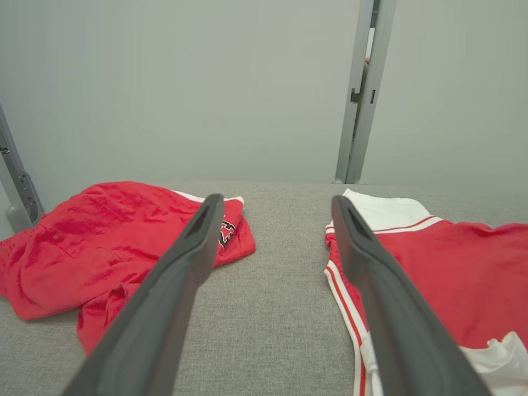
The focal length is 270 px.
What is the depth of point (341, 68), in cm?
67.3
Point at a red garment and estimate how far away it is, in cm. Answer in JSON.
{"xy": [75, 263], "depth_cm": 25.4}
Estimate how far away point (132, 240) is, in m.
0.32
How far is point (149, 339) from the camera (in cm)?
5.9
